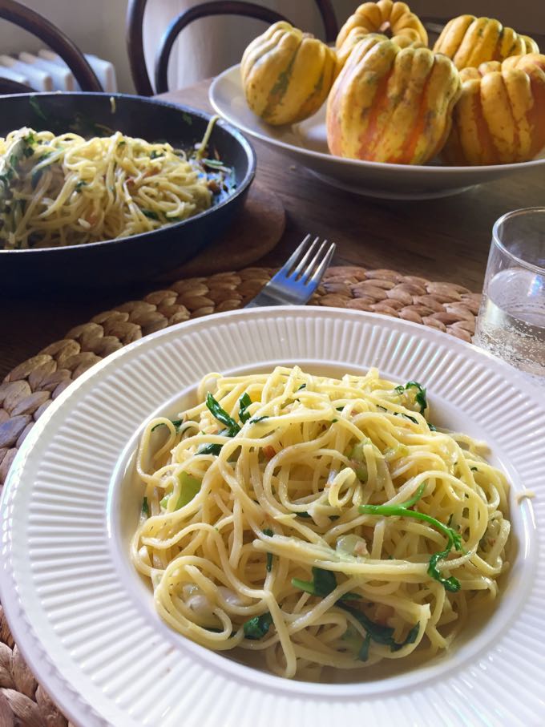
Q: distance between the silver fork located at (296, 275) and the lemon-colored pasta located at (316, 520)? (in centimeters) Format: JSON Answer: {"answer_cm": 21.7}
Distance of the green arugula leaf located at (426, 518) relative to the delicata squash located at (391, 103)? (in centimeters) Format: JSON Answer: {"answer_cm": 33.2}
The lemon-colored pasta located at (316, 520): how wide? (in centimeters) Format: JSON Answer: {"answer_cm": 16.4}
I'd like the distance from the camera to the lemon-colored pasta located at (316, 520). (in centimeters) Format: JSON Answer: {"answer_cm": 43.6}
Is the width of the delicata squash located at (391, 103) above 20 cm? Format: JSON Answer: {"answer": false}
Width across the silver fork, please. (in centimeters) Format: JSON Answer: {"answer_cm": 2.6}
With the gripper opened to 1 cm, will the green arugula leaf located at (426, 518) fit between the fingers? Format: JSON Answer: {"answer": false}
